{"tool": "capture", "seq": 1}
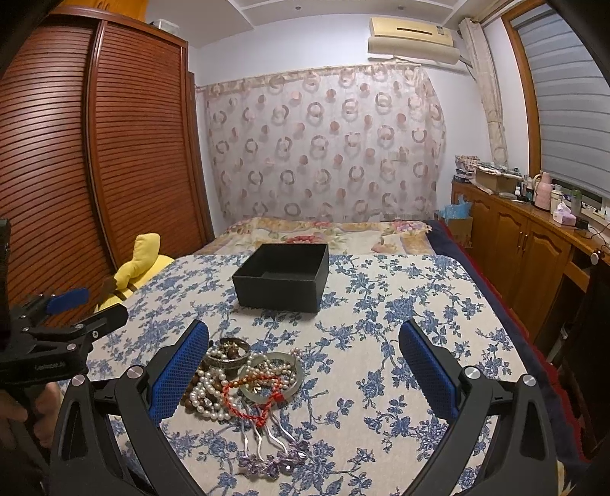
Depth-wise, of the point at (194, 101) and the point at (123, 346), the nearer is the point at (123, 346).
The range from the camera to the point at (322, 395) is 0.7 feet.
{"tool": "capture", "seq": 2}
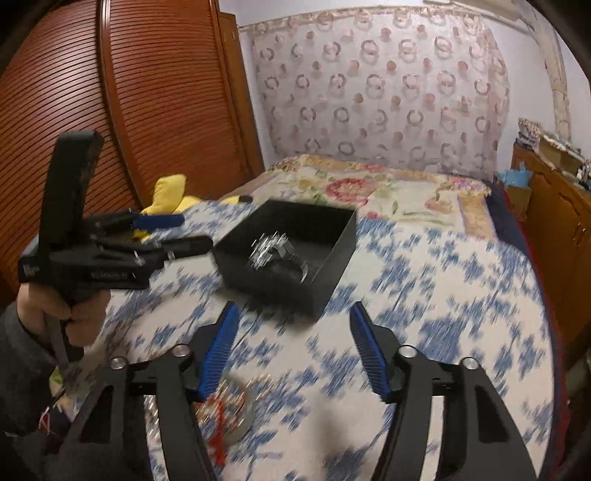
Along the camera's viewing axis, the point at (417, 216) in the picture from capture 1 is 6.8 feet out.
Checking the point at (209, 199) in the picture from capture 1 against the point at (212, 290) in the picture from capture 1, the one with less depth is the point at (212, 290) in the picture from capture 1.
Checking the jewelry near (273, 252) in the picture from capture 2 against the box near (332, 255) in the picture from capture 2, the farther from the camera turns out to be the jewelry.
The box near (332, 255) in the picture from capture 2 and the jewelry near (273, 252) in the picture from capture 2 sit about 0.4 feet from each other.
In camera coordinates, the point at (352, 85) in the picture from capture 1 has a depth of 5.5 feet.
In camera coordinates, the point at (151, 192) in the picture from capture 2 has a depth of 2.7 feet.
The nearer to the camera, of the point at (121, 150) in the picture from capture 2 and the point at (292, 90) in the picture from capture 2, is the point at (121, 150) in the picture from capture 2.
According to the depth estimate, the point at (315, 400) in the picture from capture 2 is 0.5 feet from the camera.
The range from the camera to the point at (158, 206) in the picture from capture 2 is 2.0 feet.
